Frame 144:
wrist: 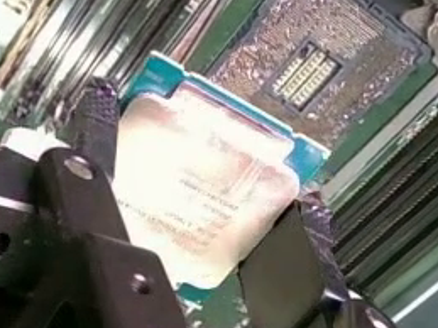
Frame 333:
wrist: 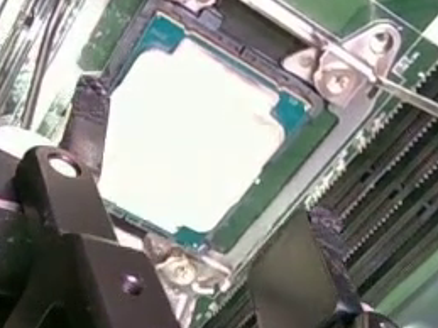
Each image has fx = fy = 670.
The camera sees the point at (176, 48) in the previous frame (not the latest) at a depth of 21 centimeters.
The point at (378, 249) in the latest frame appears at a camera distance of 20 centimeters.
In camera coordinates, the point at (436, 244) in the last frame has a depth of 20 centimeters.
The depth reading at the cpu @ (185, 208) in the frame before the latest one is 15 centimeters.
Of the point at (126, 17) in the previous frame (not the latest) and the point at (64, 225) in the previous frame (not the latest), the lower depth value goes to the point at (64, 225) in the previous frame (not the latest).
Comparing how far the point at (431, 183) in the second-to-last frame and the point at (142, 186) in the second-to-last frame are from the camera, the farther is the point at (431, 183) in the second-to-last frame.
